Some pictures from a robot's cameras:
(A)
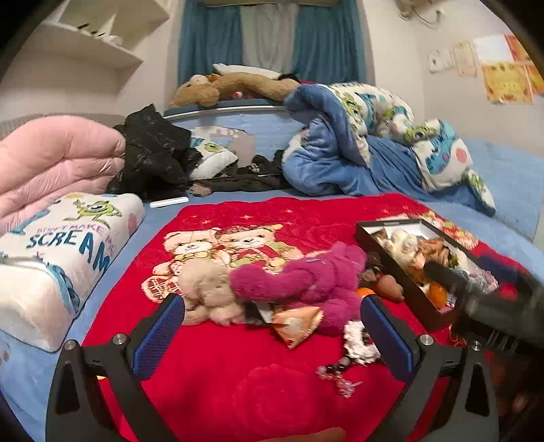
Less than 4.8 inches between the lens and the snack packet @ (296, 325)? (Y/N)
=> N.
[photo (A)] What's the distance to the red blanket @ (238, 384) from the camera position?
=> 6.3 inches.
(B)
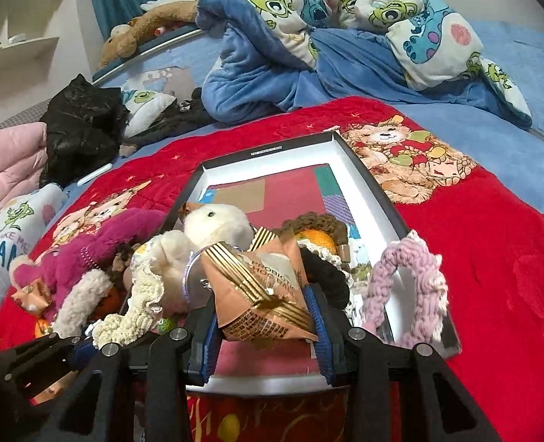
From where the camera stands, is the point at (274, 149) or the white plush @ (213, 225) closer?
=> The white plush @ (213, 225).
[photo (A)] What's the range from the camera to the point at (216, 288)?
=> 8.9 inches.
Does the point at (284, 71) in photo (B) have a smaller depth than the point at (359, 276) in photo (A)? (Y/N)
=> N.
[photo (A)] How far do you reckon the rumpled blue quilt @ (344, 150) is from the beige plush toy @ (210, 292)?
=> 33.7 inches.
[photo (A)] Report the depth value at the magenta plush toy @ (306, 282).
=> 9.2 inches.
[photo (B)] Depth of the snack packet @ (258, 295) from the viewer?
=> 3.5 inches.
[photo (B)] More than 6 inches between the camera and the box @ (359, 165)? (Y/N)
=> Y.
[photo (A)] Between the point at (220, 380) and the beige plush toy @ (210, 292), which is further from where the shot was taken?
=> The beige plush toy @ (210, 292).
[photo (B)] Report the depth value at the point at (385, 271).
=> 4.9 inches.
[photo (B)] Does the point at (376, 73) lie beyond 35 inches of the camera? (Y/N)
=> N.
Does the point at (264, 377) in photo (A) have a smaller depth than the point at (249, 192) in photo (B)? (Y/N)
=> Y.
